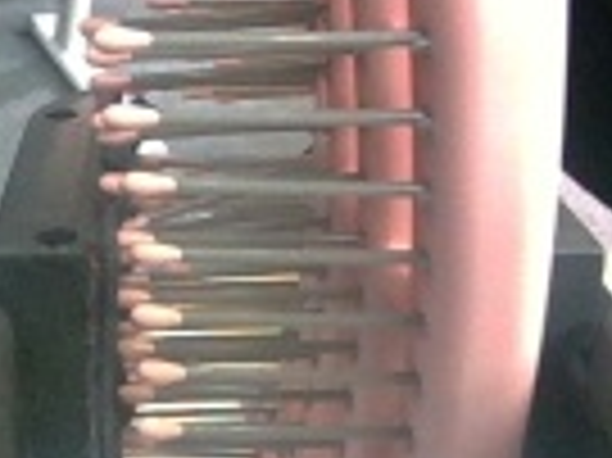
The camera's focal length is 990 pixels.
the point at (x=514, y=387) depth value (centimetres):
8.0
the point at (x=559, y=405) camera range (centimetres):
8.6
measured depth of the point at (x=346, y=20) (centimetres):
7.7
the point at (x=505, y=210)–the point at (x=387, y=102) distance (centimetres):
1.2
the point at (x=61, y=315) depth (from camera) (centimetres):
8.1
camera range to the point at (x=38, y=414) (centimetres):
8.3
